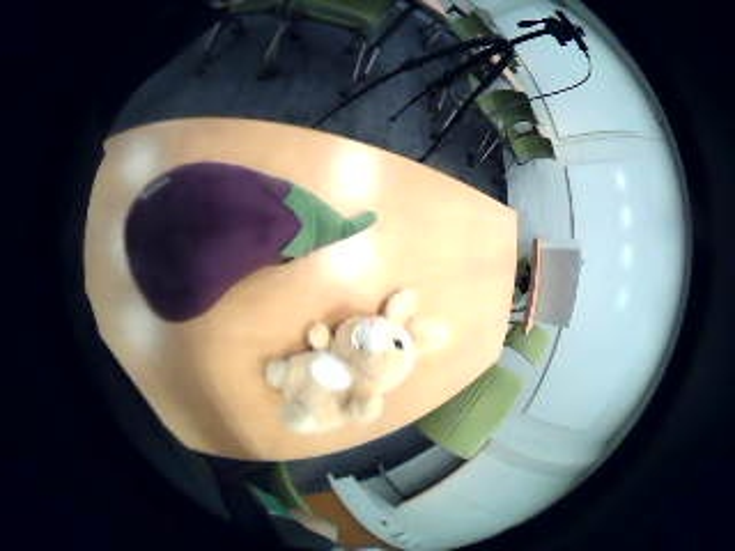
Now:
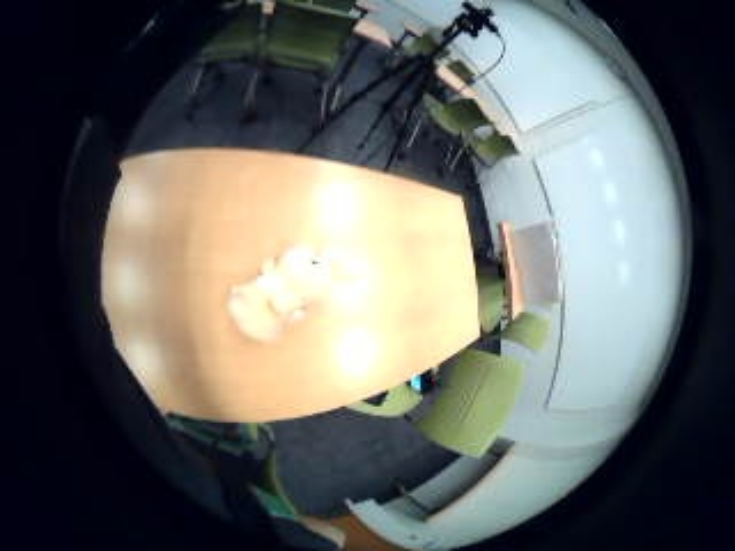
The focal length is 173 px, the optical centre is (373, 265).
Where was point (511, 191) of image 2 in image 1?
[537, 194]
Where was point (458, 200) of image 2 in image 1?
[513, 218]
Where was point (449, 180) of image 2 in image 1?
[478, 168]
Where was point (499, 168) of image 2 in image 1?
[530, 168]
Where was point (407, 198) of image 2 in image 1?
[479, 216]
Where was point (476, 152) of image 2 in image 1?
[512, 147]
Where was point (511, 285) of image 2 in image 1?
[531, 302]
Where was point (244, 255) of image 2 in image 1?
[277, 311]
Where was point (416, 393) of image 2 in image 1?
hidden
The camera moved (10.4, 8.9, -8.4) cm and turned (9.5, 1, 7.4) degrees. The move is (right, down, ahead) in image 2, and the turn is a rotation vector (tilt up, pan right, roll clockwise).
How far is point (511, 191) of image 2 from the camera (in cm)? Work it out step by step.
In image 1: (537, 194)
Lens distortion: too large to triangulate
Depth ≈ 180.0 cm
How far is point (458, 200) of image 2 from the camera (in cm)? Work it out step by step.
In image 1: (513, 218)
Lens distortion: too large to triangulate
Depth ≈ 50.7 cm
